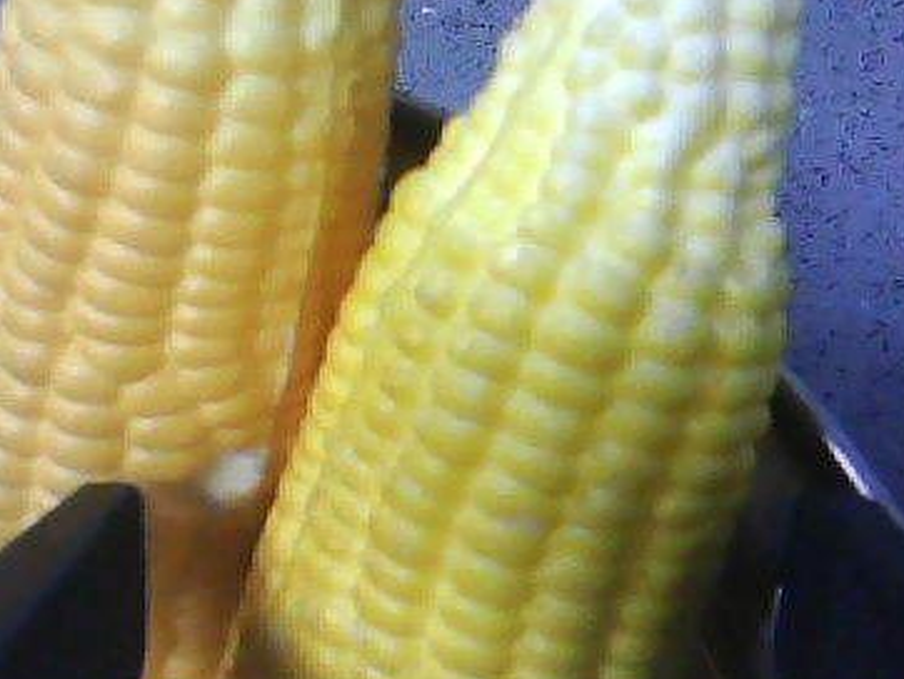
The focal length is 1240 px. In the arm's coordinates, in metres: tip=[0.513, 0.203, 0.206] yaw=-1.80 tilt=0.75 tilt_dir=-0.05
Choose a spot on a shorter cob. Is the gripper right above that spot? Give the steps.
Shorter cob: pixel (540, 435)
Where the gripper would land: (473, 576)
Gap right in the image ≈ 0.008 m
Gap up in the image ≈ 0.009 m
Image right, in the arm's axes = (cos(yaw), sin(yaw)) = (cos(-1.80), sin(-1.80)) = (-0.227, -0.974)
Image up, in the arm's axes = (-sin(yaw), cos(yaw)) = (0.974, -0.227)
Move = gap right · image right + gap up · image up = 0.008 · (-0.227, -0.974) + 0.009 · (0.974, -0.227) = (0.007, -0.010) m
New position = tip + move = (0.513, 0.203) + (0.007, -0.010) = (0.520, 0.193) m
Distance to move = √(0.007² + (-0.010)²) = 0.012 m
Lined up (within 0.02 m)? 0.012 < 0.02, so yes
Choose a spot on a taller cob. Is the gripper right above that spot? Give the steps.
Taller cob: pixel (178, 188)
Where the gripper would land: (473, 576)
Gap right in the image ≈ -0.024 m
Gap up in the image ≈ 0.031 m
Image right, in the arm's axes = (cos(yaw), sin(yaw)) = (cos(-1.80), sin(-1.80)) = (-0.227, -0.974)
Image up, in the arm's axes = (-sin(yaw), cos(yaw)) = (0.974, -0.227)
Move = gap right · image right + gap up · image up = -0.024 · (-0.227, -0.974) + 0.031 · (0.974, -0.227) = (0.036, 0.016) m
New position = tip + move = (0.513, 0.203) + (0.036, 0.016) = (0.549, 0.219) m
Distance to move = √(0.036² + 0.016²) = 0.039 m
Lined up (within 0.02 m)? 0.039 ≥ 0.02, so no
